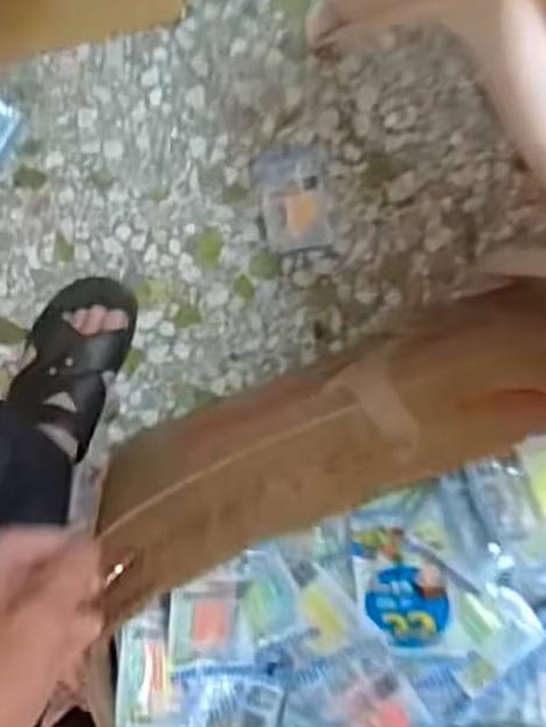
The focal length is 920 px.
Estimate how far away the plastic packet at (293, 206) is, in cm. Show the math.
Edge pixels: (284, 145), (302, 253)
Real span ≈ 11.4 cm
Apparent span = √((302 - 284)² + (253 - 145)²) = 109 px
Depth = focal length · real span / apparent span = 920 · 11.4 / 109 = 96.2 cm
